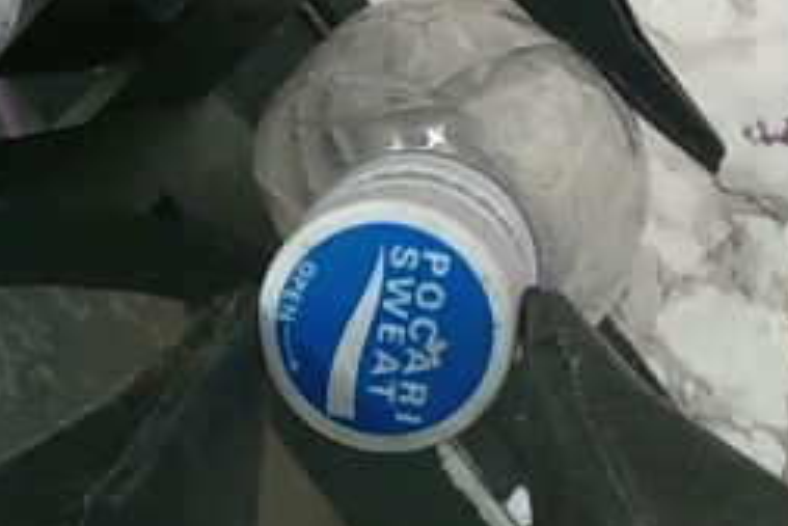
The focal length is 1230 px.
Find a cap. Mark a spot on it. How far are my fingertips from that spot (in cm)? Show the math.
Where the fingertips would meet: at (394, 315), depth ≈ 14.9 cm
Cap: at (403, 278), depth ≈ 13.5 cm
Ahead = object depth - fingertip depth = 13.5 - 14.9 = -1.4 cm
Right of the fingertips ≈ 0.1 cm
Down from the fingertips ≈ -0.6 cm
Total distance = sqrt(ahead^2 + right^2 + down^2) = sqrt((-1.4)^2 + 0.1^2 + (-0.6)^2) = 1.5 cm
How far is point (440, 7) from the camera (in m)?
0.205
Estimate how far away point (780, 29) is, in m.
0.419
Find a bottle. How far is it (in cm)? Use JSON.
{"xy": [450, 163], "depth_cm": 15.5}
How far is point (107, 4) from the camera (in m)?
0.191
